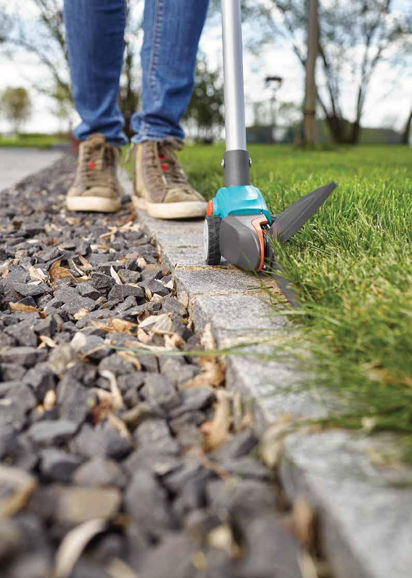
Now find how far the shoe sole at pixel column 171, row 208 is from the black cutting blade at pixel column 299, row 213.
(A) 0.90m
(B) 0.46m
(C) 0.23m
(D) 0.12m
B
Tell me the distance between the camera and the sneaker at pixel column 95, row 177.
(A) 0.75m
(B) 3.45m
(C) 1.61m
C
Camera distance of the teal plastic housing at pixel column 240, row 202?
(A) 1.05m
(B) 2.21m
A
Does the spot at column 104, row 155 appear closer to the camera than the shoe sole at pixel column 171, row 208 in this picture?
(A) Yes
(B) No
B
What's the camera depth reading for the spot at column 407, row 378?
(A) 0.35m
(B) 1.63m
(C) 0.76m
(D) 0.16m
C
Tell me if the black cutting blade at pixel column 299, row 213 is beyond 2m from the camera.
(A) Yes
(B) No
B
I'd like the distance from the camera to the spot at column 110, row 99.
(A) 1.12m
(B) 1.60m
B
